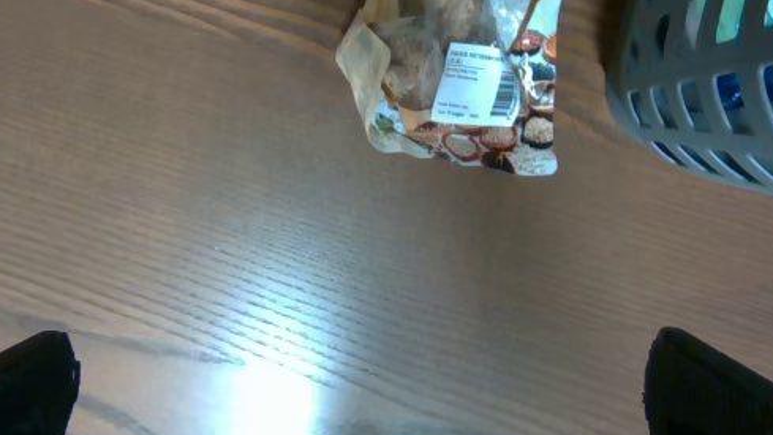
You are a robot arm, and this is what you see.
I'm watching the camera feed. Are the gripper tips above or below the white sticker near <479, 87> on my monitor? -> below
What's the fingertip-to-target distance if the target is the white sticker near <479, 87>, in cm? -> 20.0 cm
